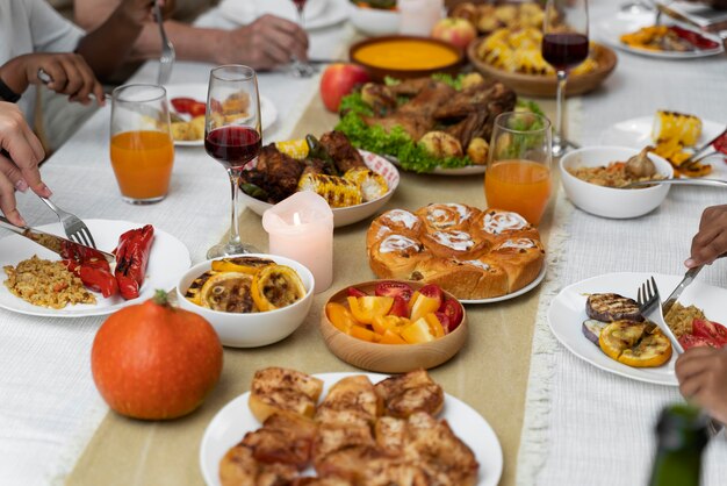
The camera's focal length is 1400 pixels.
Query: Please tell me the depth of the wooden bowl at (548, 80) as seen from the camera. Report lengths in m. A rough figure will do.
Result: 2.2 m
Query: How long is it, the tray of sweet buns in m? A rough figure will do.
Result: 0.2 m
Query: Work out how long the bowl of grilled peppers at (321, 177) is. Report lengths in m. A rough figure will do.
Result: 0.2 m
Query: Tell me the distance from the camera to the wine glass with red wine at (232, 135). Report lengths in m. A rough figure will do.
Result: 1.7 m
Query: Does the wine glass with red wine at (232, 135) fit in 0.03 m of space side to side? Answer yes or no.
Result: no
